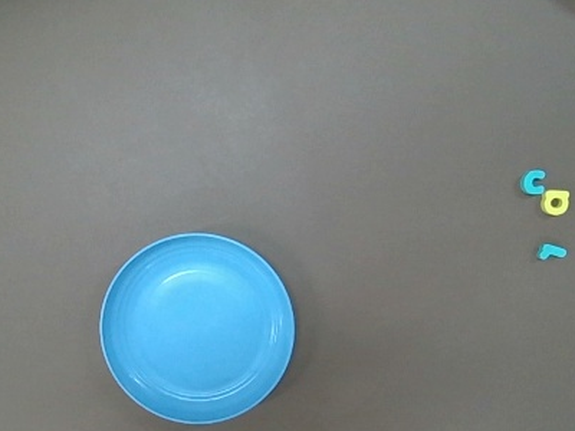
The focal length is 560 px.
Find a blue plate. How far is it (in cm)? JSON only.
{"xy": [197, 323], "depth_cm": 58.1}
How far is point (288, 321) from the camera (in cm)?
56.4
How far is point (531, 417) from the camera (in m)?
0.59
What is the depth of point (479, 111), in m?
0.56
